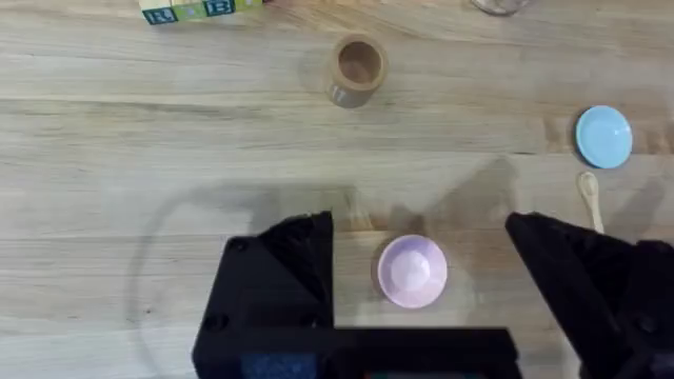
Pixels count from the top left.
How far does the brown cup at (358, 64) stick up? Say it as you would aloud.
Six centimetres.
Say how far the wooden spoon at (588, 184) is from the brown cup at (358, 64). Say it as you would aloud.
Thirty-two centimetres.
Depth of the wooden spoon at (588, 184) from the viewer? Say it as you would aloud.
Forty-eight centimetres.
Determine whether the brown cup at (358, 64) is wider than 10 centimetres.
No.
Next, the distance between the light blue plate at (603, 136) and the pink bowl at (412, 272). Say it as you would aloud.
Thirty centimetres.
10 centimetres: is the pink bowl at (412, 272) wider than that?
No.
